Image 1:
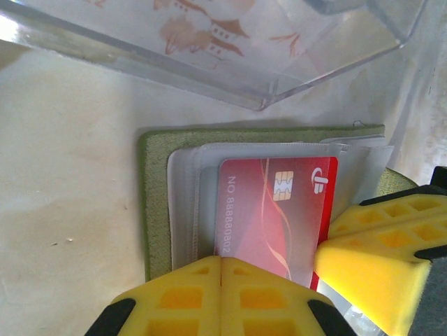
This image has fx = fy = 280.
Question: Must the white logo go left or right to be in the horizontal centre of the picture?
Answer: Left

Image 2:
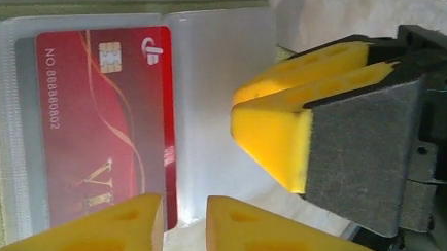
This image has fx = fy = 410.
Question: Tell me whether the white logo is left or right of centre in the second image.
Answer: Left

